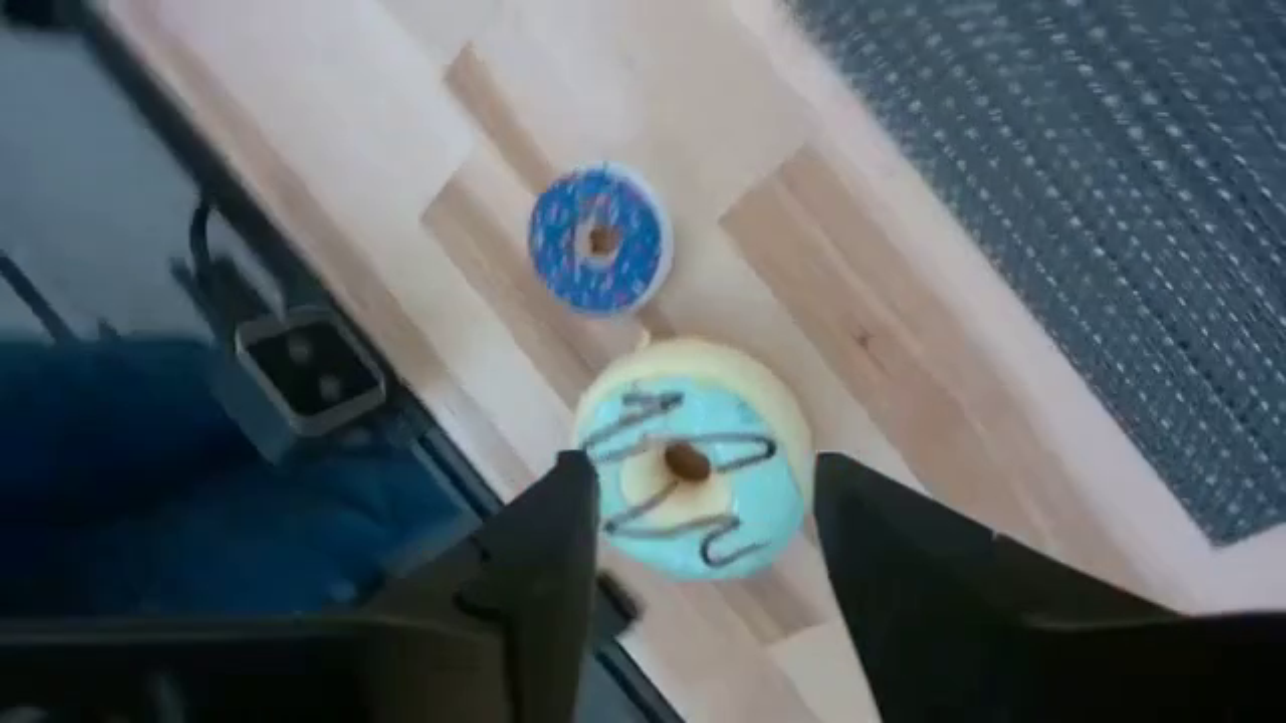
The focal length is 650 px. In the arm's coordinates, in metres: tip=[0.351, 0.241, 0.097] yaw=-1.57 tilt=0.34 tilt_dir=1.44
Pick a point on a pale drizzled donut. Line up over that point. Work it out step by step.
Pale drizzled donut: at (690, 466)
Where the gripper would land: (798, 323)
Offset right in the image ≈ -0.029 m
Offset up in the image ≈ -0.047 m
Image right, in the arm's axes = (cos(yaw), sin(yaw)) = (cos(-1.57), sin(-1.57)) = (0.001, -1.000)
Image up, in the arm's axes = (-sin(yaw), cos(yaw)) = (1.000, 0.001)
Move = offset right · image right + offset up · image up = -0.029 · (0.001, -1.000) + (-0.047) · (1.000, 0.001) = (-0.047, 0.029) m
Target = tip + move = (0.351, 0.241) + (-0.047, 0.029) = (0.304, 0.270) m
Length of the move = √((-0.047)² + 0.029²) = 0.055 m
Lined up already (within 0.02 m)? 0.055 ≥ 0.02, so no
